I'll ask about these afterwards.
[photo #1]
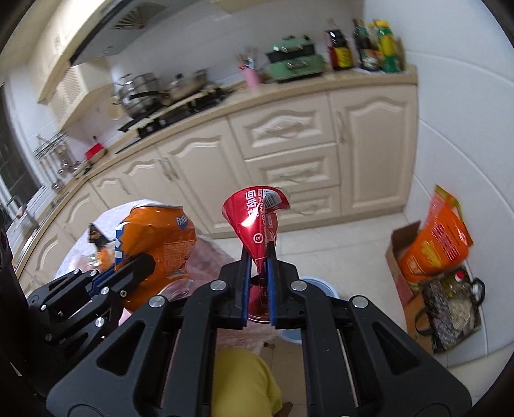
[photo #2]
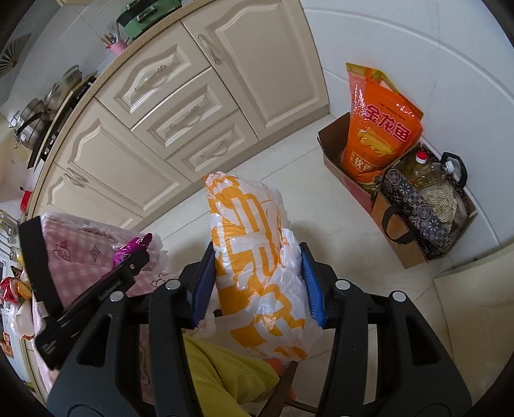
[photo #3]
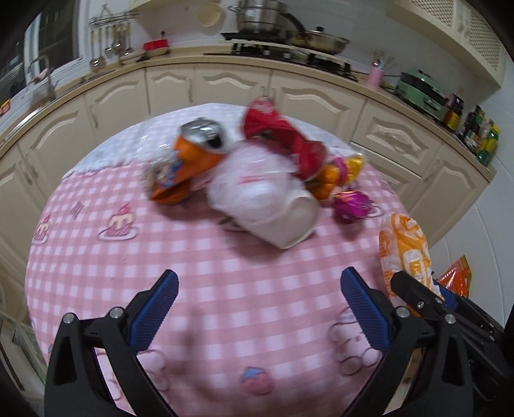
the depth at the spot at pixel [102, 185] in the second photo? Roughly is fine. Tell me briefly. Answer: About 760 mm.
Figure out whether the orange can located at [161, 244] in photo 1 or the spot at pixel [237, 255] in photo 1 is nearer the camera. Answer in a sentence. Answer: The orange can located at [161, 244] in photo 1 is nearer the lens.
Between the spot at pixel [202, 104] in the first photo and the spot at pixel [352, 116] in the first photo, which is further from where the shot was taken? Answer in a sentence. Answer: The spot at pixel [202, 104] in the first photo is further away.
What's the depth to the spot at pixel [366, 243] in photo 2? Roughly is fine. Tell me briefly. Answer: Around 639 mm.
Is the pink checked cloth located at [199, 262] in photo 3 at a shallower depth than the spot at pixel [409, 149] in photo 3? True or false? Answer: true
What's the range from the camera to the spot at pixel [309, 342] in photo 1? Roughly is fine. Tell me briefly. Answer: Depth: 50 mm.
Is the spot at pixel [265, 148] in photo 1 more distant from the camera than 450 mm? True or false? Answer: true
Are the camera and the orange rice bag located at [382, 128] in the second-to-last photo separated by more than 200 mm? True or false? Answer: true
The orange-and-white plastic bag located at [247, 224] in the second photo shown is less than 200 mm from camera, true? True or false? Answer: true
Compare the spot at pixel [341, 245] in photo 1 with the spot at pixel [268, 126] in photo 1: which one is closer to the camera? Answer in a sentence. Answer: It looks like the spot at pixel [268, 126] in photo 1 is nearer.
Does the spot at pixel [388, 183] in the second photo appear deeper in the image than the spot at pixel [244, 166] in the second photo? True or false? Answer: false
